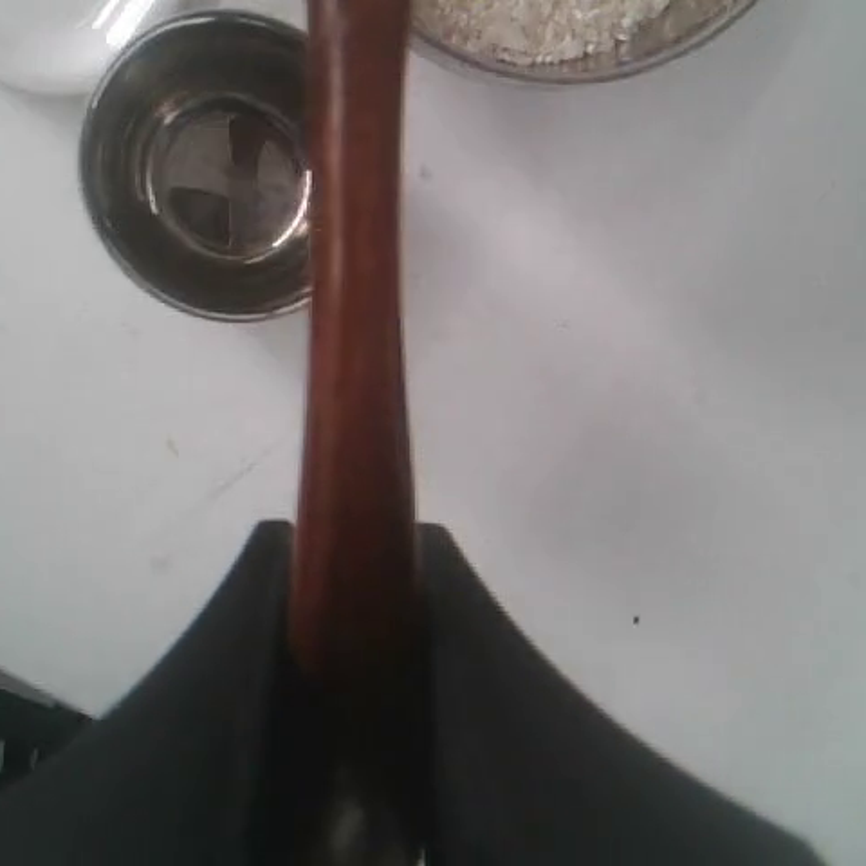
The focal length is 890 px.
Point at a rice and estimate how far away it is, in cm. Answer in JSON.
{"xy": [515, 31], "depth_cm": 24.2}
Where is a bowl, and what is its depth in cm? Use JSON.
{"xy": [193, 163], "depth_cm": 25.8}
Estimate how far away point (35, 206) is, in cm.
27.4
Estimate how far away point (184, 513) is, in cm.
29.6
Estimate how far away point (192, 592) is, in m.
0.300
